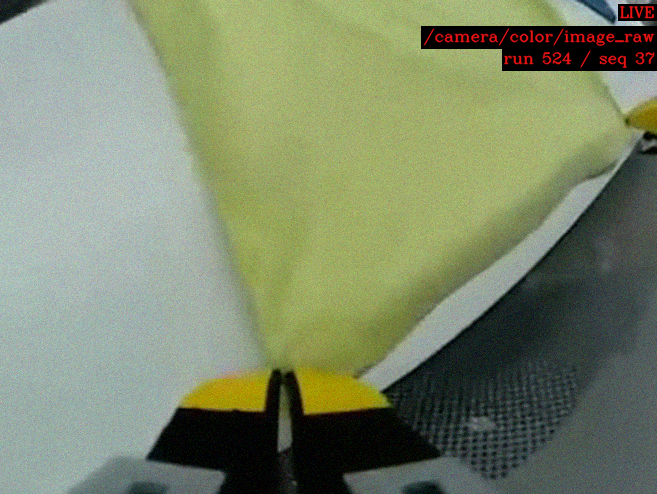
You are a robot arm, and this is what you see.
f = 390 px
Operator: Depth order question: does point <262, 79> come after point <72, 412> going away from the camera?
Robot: Yep
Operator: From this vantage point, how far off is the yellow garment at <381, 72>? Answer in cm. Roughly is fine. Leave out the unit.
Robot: 18
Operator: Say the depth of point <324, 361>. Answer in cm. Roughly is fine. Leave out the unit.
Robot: 13
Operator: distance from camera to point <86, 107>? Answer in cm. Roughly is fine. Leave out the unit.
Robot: 13
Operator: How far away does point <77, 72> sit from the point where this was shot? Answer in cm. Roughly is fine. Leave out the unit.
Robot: 13
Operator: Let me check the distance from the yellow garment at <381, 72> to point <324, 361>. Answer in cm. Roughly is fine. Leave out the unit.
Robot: 14
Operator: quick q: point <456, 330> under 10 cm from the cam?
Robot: Nope
